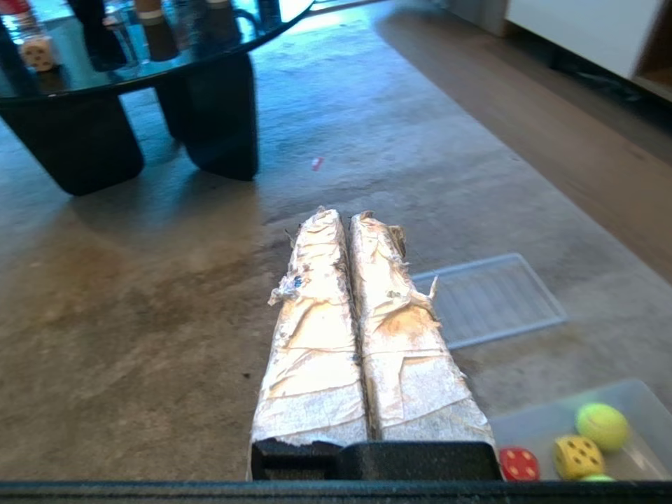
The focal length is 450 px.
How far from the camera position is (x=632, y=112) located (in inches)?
56.00

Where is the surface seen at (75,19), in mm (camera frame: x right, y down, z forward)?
(-634, -565, 1041)

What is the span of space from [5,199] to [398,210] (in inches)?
45.70

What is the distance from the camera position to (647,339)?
847 mm

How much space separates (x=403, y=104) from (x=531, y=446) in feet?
3.768

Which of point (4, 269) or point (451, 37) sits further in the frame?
point (451, 37)

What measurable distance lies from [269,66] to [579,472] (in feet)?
5.618

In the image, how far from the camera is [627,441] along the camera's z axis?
0.716 metres

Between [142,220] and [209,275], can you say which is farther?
[142,220]

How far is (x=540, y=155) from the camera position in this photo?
4.199 feet

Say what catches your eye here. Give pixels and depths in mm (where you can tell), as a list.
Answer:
- red die (519, 463): 652 mm
- yellow die (577, 456): 655 mm
- clear deep plastic box (662, 420)
- tennis ball (602, 425): 677 mm

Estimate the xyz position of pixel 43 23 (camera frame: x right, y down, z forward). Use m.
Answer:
(-0.712, -0.555, 1.031)

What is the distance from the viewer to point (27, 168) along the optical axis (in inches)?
54.75

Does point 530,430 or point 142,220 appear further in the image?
point 142,220

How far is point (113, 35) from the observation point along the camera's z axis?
943 mm

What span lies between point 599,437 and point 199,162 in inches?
45.15

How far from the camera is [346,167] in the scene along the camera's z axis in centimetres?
128.4

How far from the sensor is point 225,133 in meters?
1.156
